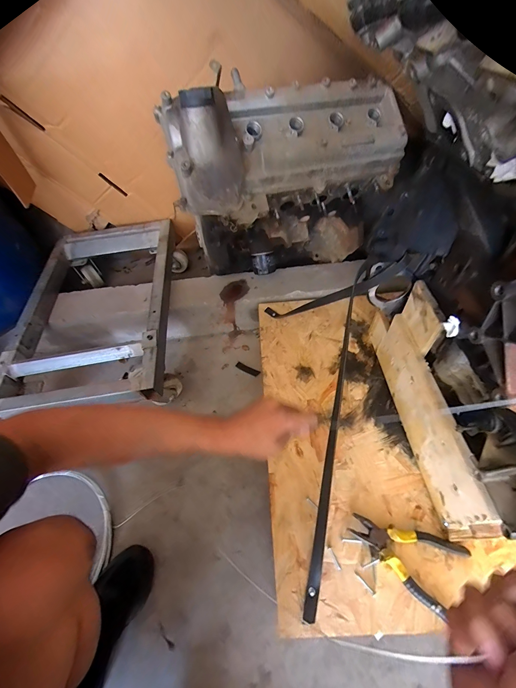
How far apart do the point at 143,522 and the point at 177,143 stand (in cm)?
80.9

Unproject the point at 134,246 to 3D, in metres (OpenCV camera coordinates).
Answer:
(-0.458, -0.361, 1.027)

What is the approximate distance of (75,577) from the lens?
0.288 m

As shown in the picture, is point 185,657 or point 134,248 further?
point 134,248

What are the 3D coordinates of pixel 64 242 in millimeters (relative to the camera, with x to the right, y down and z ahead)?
(-725, -382, 1042)

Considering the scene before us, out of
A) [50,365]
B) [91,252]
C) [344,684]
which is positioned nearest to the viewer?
[344,684]

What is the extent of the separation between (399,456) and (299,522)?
248 mm

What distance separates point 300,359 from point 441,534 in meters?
0.438

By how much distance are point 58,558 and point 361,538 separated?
0.466m

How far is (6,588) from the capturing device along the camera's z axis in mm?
251

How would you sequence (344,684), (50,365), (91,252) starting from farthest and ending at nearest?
(91,252) → (50,365) → (344,684)

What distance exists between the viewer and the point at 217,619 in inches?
22.16

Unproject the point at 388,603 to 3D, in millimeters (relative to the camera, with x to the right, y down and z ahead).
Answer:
(212, 422, 453)

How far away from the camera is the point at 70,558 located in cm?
29.6

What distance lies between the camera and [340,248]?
86.5cm

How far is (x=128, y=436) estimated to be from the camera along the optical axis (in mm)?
351

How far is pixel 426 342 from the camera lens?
0.503 m

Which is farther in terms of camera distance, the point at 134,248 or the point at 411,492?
the point at 134,248

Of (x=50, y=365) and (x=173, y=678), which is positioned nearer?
(x=173, y=678)

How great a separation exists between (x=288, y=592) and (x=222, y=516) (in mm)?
232

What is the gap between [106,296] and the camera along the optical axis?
36.74 inches

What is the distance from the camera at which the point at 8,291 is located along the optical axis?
84.6cm

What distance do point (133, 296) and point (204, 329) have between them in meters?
0.254
